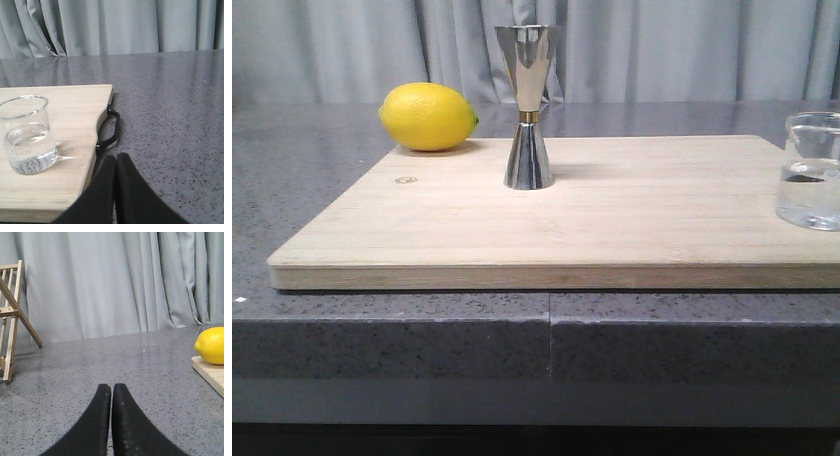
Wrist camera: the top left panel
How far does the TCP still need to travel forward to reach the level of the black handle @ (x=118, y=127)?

6.8 inches

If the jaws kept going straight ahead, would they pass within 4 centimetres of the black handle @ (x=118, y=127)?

no

